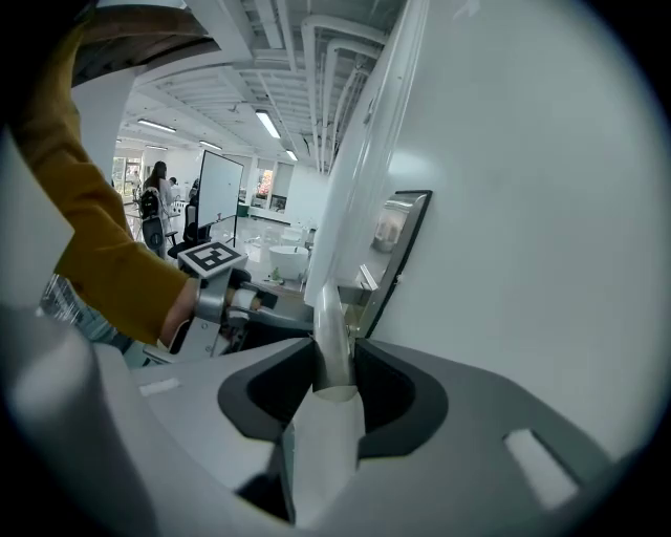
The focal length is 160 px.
Question: Compare the depth of the door handle at (331, 325) and the spot at (463, 304). Which is farther?
Answer: the door handle at (331, 325)

Question: How much distance separates the camera from the spot at (473, 264)?
Answer: about 7.0 cm

Question: How far does the spot at (372, 208) lie from the point of view of this shot?
Answer: about 24.0 cm

Question: What depth does the camera see the spot at (458, 184) at?
Answer: about 8.6 cm

Question: Report the depth value at the spot at (232, 194).
Answer: about 207.9 cm

